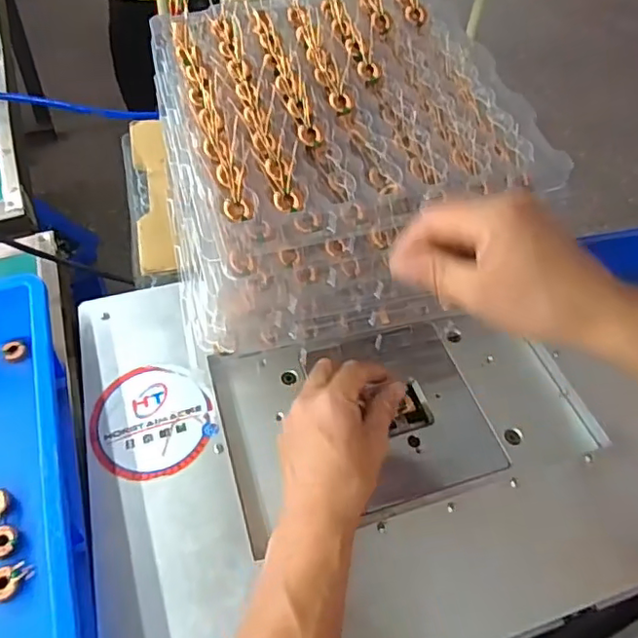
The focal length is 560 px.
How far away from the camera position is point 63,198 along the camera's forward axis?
182.0 centimetres

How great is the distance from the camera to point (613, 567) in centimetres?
47.0

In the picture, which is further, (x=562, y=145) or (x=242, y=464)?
(x=562, y=145)

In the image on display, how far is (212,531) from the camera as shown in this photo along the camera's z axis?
1.388 ft

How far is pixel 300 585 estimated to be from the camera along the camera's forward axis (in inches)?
14.37

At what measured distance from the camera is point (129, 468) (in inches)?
17.44

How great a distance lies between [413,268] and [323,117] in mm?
175

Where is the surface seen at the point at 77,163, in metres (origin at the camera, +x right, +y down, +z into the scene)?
(-0.817, -0.531, 1.813)

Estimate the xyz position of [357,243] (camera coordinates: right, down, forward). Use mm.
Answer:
(30, -62, 444)

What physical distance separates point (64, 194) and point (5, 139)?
1.219 meters

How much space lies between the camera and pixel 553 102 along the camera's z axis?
1.909 meters

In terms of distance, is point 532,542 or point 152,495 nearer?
point 152,495

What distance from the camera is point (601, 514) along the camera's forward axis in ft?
1.582

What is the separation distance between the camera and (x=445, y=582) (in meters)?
0.510

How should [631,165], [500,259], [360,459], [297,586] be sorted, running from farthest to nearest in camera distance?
[631,165] > [360,459] > [297,586] > [500,259]

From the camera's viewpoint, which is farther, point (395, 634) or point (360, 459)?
point (395, 634)

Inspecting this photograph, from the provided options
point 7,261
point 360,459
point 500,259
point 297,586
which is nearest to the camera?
point 500,259

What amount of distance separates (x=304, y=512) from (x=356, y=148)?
0.281 meters

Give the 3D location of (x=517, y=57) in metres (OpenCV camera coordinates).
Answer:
(0.766, -1.013, 2.085)

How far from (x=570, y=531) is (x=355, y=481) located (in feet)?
0.679

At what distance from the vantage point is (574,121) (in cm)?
182.1

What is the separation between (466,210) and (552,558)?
1.046 ft

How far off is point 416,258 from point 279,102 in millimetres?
189
